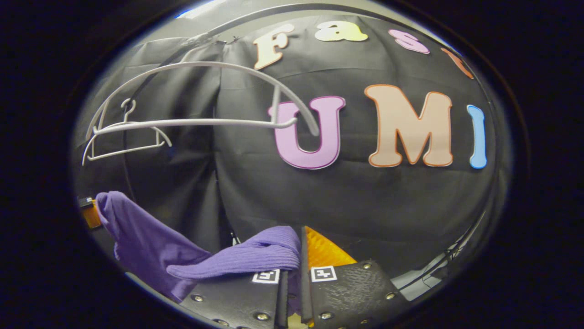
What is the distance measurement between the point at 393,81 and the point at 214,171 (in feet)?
2.924

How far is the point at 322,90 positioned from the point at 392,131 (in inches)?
11.30

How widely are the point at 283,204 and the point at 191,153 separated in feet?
1.592

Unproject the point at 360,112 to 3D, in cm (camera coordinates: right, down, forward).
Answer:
(21.7, -20.6, 40.6)

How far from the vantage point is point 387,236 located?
1.387 ft

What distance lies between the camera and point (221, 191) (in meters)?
0.693

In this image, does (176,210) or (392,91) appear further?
(176,210)

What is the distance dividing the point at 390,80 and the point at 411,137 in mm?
230

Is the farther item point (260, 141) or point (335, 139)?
point (260, 141)

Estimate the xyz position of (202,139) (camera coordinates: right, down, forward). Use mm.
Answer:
(-440, -159, 599)

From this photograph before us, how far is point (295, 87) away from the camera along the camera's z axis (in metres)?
0.483

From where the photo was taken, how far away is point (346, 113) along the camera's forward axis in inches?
16.94

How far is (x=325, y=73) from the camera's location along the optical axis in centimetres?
41.6

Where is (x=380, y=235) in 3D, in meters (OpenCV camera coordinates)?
(0.334, 0.291, 0.434)

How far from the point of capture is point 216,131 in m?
0.643

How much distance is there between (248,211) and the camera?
2.090ft

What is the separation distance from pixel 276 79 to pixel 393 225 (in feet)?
2.660

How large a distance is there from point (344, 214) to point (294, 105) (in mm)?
494

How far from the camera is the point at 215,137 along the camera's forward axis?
652mm

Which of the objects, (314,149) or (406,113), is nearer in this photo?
(406,113)

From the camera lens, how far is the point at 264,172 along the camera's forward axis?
0.585 meters
